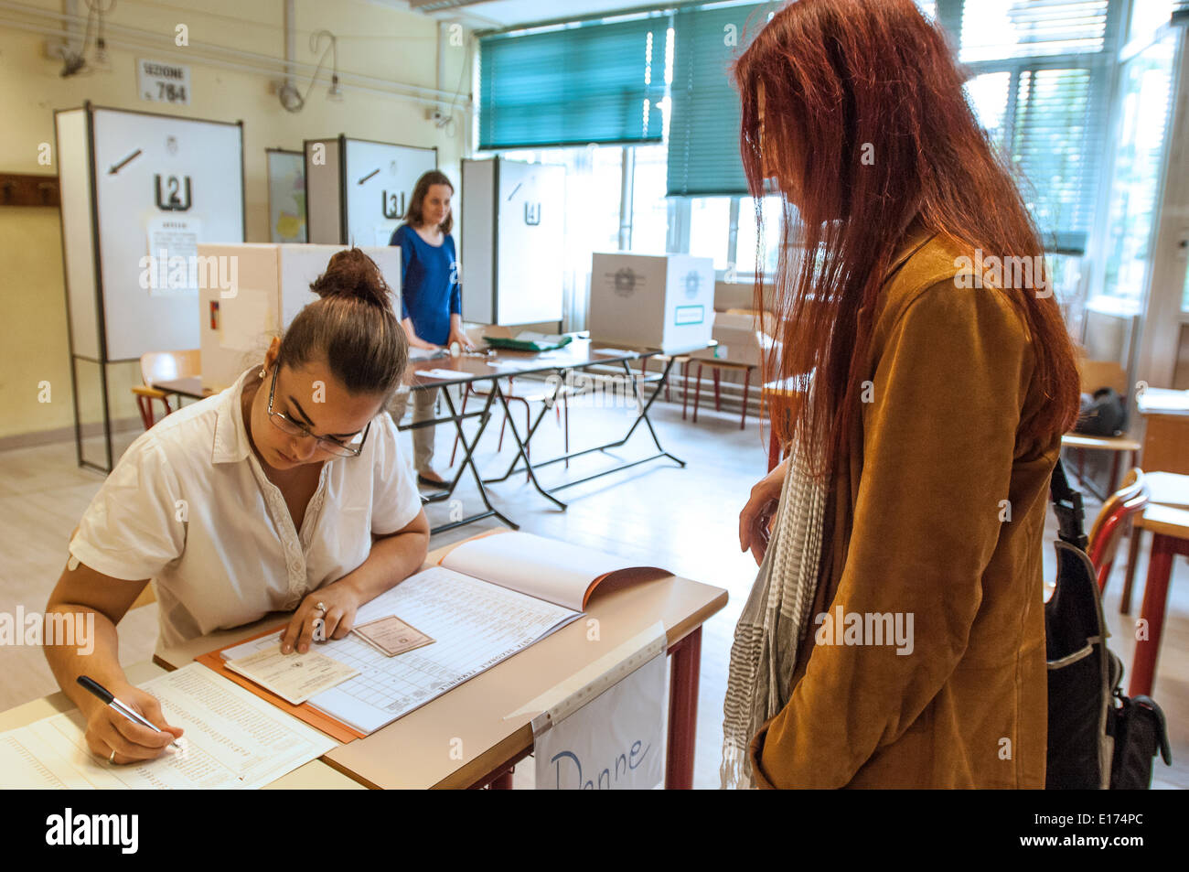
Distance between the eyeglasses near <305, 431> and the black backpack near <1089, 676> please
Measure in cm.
approximately 97.2 centimeters
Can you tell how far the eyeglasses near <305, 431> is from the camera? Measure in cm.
approximately 147.6 centimeters
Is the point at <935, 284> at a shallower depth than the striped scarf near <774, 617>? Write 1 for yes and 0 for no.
1
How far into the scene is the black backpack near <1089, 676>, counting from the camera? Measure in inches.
approximately 49.9 inches
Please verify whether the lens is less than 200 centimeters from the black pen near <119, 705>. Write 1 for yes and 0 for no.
1
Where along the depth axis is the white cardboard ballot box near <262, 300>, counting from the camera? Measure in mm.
approximately 2822 millimeters
